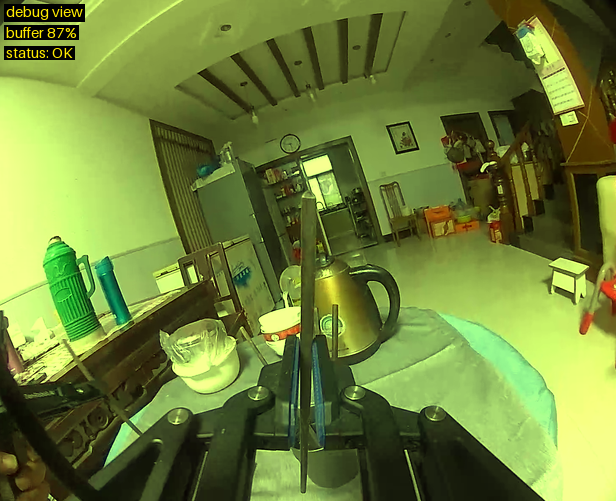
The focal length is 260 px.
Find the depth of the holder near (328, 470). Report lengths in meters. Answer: 0.22 m.
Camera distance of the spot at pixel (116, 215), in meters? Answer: 1.66 m.
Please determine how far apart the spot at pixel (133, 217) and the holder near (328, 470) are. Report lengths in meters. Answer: 2.29 m.
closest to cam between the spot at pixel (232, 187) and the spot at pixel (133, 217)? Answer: The spot at pixel (133, 217).
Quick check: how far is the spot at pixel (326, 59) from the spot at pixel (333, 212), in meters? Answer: 2.86 m.
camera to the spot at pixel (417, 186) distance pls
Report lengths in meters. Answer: 4.32 m.
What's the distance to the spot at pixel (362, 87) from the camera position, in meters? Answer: 3.79 m.
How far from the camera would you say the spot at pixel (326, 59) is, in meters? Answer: 2.72 m.
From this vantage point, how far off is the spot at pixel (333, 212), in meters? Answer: 4.94 m.
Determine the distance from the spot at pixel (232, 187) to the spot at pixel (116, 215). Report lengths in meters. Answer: 1.46 m.
